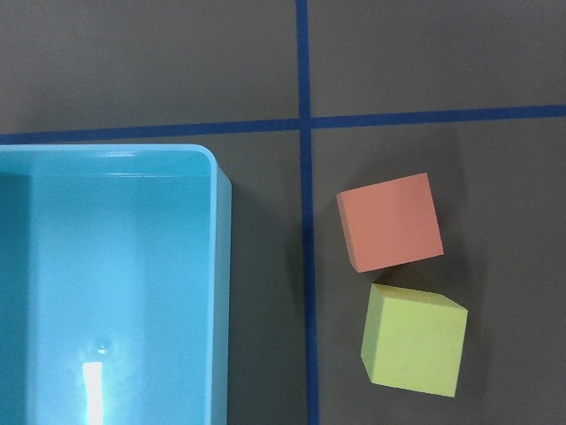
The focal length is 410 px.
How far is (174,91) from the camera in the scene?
0.361 metres

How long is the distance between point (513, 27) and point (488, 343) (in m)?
0.267

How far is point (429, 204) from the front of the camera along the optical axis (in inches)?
11.57

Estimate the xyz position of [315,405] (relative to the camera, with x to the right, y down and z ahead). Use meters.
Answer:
(0.028, 0.167, 0.357)

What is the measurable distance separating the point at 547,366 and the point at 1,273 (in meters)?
0.483

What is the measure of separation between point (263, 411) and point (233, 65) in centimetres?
30.4

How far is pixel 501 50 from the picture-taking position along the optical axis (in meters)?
0.345

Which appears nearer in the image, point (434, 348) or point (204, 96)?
point (434, 348)

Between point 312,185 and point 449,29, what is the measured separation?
0.575 ft

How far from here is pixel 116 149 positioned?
0.263 meters

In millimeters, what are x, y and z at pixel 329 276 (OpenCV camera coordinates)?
(40, 54, 355)

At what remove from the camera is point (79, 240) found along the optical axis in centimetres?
36.3

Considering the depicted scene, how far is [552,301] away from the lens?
1.133 ft

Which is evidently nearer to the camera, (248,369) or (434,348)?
(434,348)

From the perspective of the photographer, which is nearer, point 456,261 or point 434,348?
point 434,348

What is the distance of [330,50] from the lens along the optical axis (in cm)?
35.3

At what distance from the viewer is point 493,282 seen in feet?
1.141

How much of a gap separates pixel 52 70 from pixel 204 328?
26.8cm

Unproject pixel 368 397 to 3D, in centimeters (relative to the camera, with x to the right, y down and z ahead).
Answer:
(7.4, 15.9, 35.5)

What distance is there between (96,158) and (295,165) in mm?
157

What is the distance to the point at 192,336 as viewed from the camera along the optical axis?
1.177 ft
